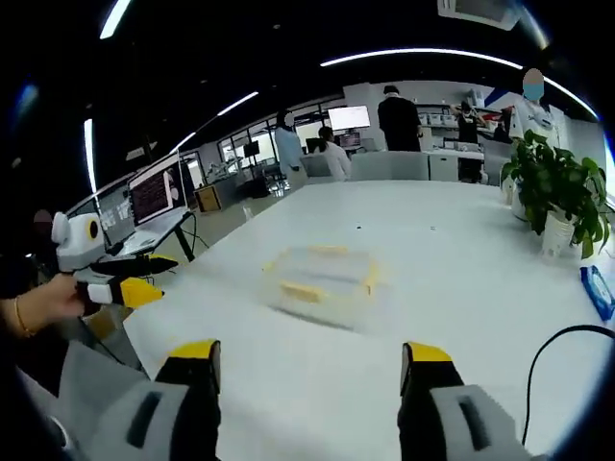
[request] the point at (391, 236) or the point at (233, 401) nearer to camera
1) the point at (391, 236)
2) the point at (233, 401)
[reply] 2
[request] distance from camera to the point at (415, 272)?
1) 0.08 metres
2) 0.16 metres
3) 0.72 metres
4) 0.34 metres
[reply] 4
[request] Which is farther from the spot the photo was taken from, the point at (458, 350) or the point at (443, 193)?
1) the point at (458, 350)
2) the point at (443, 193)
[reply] 2
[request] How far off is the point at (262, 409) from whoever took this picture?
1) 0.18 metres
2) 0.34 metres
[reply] 1
